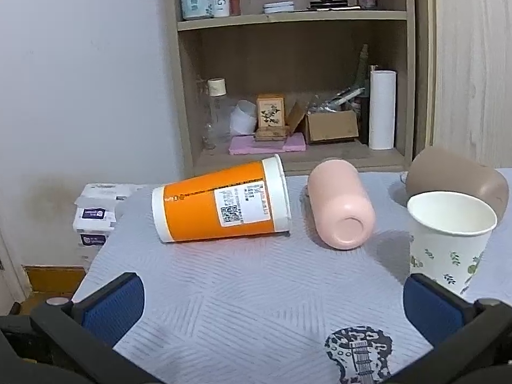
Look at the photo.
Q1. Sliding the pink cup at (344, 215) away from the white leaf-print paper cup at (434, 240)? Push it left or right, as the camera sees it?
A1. left

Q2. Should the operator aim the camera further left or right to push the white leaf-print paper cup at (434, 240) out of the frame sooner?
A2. left

